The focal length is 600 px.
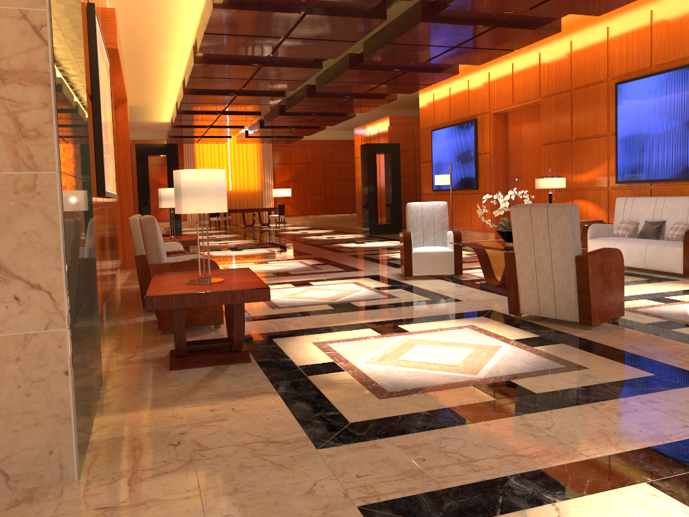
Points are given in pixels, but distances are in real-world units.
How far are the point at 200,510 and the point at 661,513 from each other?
1.54 metres

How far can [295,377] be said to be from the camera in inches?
140

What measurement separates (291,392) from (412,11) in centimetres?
612

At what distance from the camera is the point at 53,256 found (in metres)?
2.25

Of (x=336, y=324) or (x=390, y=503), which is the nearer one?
(x=390, y=503)

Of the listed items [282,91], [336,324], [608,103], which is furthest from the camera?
[282,91]

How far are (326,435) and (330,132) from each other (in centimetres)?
2580

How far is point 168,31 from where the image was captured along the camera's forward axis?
1091cm

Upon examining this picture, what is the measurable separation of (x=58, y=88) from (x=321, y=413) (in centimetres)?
187

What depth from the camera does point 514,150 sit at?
11733 mm

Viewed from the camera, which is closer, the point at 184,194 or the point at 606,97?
the point at 184,194

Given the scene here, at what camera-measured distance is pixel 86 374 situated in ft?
8.95

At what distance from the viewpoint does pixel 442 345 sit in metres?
4.22

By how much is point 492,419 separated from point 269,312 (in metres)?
3.18

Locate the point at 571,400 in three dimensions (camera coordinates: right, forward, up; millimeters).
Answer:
(1150, 3019, -841)

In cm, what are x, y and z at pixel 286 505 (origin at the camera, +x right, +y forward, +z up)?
(-20, 208, -94)

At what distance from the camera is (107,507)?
2100mm

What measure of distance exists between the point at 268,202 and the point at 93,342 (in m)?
23.9

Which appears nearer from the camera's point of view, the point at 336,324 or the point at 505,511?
the point at 505,511

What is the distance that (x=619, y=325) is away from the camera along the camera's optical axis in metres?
4.64

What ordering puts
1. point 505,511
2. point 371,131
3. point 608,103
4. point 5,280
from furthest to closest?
point 371,131 > point 608,103 > point 5,280 > point 505,511

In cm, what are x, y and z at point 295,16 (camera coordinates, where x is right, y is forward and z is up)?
(-60, 728, 266)

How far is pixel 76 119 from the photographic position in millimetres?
2866
